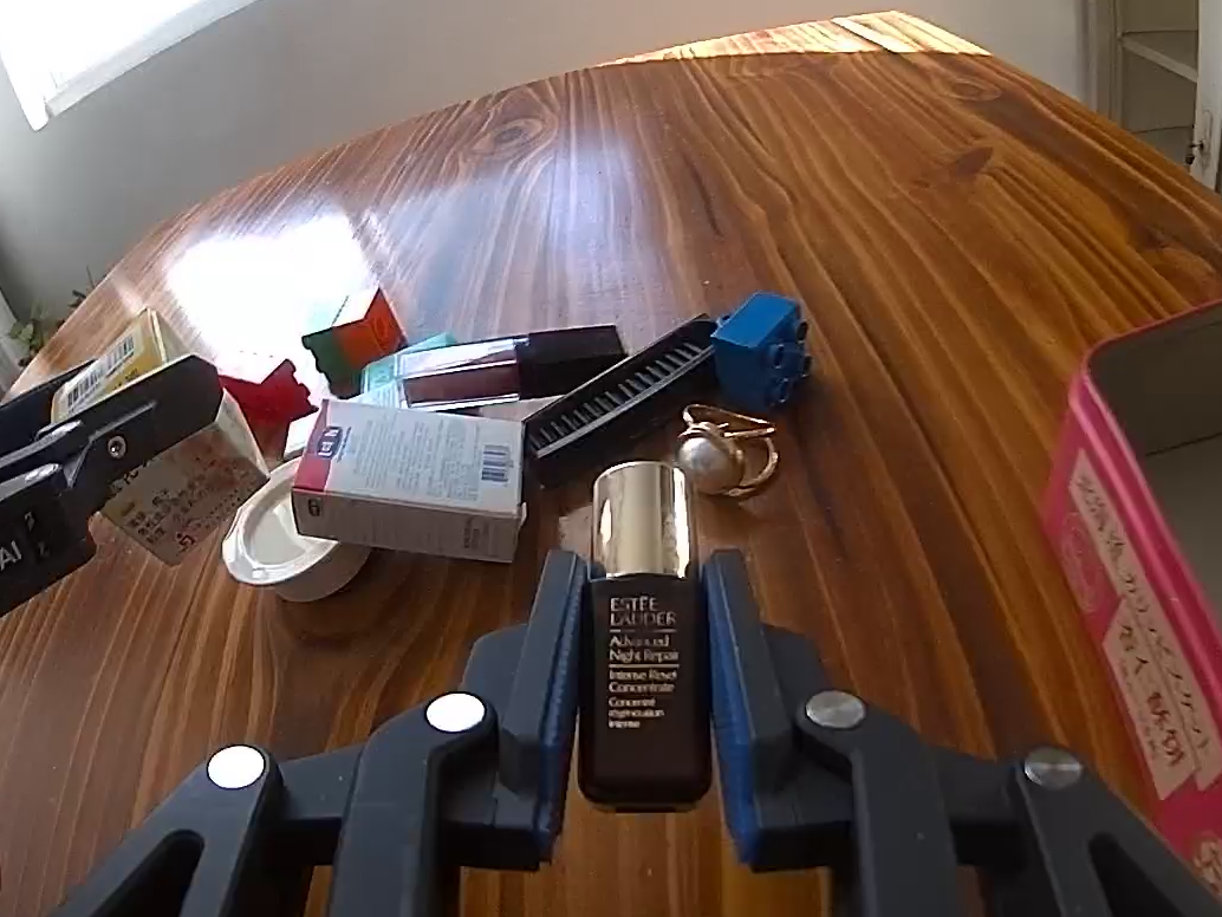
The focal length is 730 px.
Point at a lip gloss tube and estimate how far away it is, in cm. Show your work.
Location: (513, 368)
Edges: (400, 385), (626, 352)
Apparent span = √((626 - 400)² + (385 - 352)²) = 228 px
Actual span ≈ 8.9 cm
Distance from the camera = focal length × actual span / apparent span = 730 × 8.9 / 228 = 28.5 cm
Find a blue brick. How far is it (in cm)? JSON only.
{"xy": [764, 344], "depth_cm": 25.1}
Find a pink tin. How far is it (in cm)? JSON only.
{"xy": [1151, 610], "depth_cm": 12.7}
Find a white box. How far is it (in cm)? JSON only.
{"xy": [418, 486], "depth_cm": 22.3}
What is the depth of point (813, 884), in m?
0.138
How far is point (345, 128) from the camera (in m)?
1.276
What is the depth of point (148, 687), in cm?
22.1
